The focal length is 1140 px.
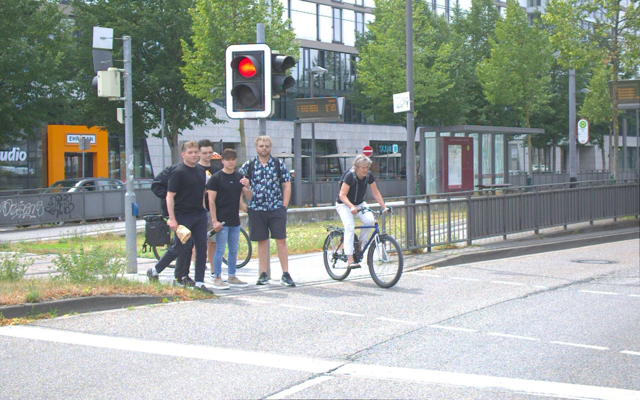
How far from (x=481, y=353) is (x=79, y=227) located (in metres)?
19.5

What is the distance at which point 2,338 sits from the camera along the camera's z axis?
9641 mm

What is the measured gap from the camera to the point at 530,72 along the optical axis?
161ft

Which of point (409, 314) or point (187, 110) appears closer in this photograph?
point (409, 314)

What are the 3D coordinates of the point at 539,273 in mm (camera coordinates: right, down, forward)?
(3279, 1140, 16913)

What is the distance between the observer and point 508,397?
302 inches

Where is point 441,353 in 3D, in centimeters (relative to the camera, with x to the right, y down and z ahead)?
(103, 130, 950)

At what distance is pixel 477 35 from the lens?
72.6 m

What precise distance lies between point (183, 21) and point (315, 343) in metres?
36.8

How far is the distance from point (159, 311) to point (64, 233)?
15.0 m

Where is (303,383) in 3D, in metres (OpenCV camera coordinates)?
(-0.10, 1.31, 8.04)

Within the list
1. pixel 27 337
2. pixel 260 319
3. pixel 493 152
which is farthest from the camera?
pixel 493 152

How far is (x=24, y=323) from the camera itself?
1058cm

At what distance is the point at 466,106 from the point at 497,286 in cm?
4884

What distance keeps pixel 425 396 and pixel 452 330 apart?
323 centimetres

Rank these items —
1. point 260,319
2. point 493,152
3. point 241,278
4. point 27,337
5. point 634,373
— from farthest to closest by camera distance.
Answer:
1. point 493,152
2. point 241,278
3. point 260,319
4. point 27,337
5. point 634,373

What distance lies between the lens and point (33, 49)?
39122 mm

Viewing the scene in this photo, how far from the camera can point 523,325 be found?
11.4 meters

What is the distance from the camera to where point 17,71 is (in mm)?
39077

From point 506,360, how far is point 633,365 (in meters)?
1.01

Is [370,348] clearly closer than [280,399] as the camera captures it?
No

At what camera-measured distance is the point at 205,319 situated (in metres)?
11.2
